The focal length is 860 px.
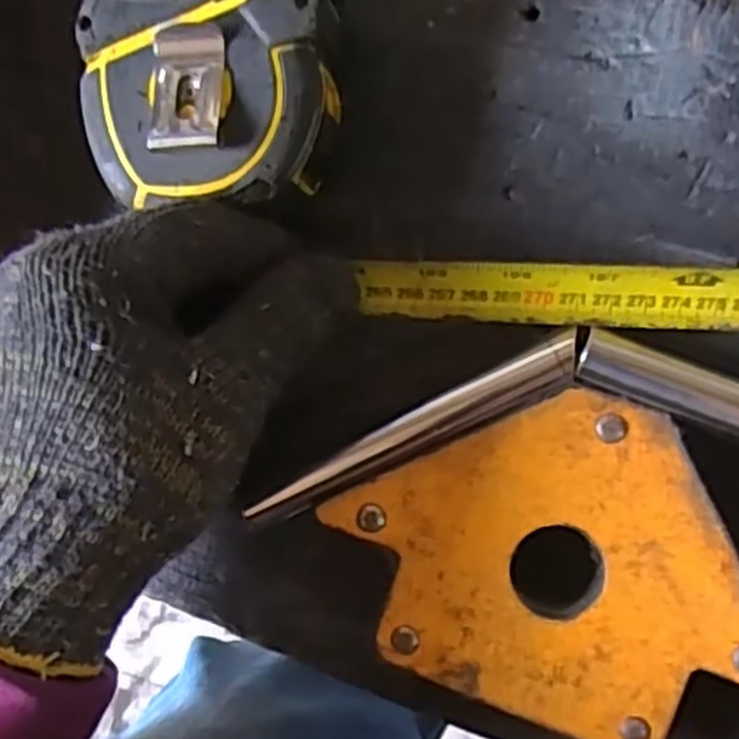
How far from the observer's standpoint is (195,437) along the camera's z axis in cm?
23.1

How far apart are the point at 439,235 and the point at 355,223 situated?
0.028 metres

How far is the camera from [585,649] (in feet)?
0.860

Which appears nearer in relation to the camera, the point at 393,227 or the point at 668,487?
the point at 668,487

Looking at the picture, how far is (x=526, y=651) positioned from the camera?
264 millimetres

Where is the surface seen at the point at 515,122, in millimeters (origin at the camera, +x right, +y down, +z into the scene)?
(47, -80, 284)

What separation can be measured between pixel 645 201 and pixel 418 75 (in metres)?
0.084

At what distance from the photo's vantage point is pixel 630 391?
26.3 centimetres

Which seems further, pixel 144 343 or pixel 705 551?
pixel 705 551

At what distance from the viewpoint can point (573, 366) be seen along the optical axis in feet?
0.871

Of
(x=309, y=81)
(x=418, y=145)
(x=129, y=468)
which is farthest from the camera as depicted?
(x=418, y=145)

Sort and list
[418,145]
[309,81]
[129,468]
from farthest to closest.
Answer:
1. [418,145]
2. [309,81]
3. [129,468]

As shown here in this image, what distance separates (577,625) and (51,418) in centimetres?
16.6

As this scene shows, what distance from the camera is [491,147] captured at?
28.6 centimetres

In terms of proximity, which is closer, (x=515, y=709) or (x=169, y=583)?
(x=515, y=709)

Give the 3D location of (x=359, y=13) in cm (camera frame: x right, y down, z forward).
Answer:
(-0.4, -11.7, 28.7)

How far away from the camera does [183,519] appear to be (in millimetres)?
232

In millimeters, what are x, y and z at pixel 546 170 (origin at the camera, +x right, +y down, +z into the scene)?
(57, -65, 283)

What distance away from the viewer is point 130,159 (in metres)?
0.265

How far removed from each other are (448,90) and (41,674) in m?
0.215

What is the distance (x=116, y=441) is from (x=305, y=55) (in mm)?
128

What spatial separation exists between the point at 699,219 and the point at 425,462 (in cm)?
11.5

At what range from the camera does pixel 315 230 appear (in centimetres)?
28.8
